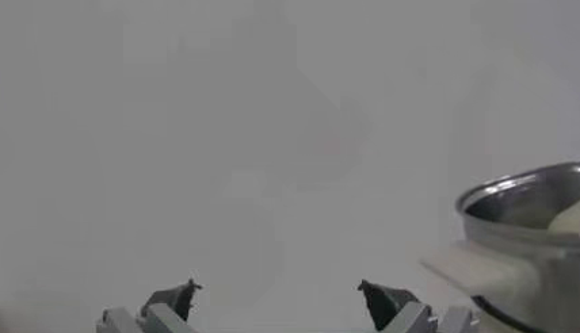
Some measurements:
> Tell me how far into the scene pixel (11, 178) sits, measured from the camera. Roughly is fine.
60 cm
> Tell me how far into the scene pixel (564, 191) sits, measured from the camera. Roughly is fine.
45 cm
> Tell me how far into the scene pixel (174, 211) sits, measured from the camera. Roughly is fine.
63 cm
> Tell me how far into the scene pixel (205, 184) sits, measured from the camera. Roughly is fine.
63 cm
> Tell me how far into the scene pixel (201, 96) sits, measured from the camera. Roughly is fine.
62 cm
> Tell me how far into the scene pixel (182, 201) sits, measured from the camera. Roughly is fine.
63 cm
